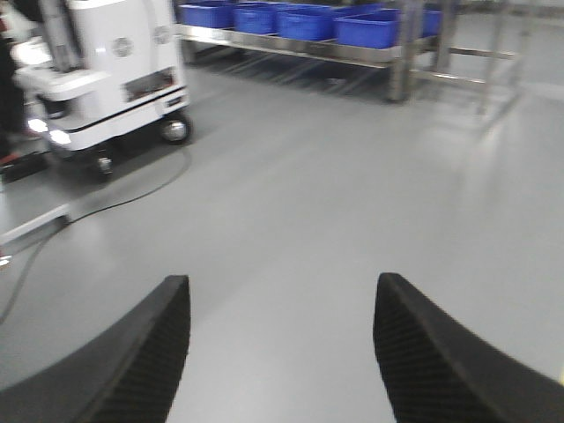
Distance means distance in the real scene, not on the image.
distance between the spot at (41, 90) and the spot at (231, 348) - 1.6 m
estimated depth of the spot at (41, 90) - 2.1 m
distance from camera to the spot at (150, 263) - 1.6 m
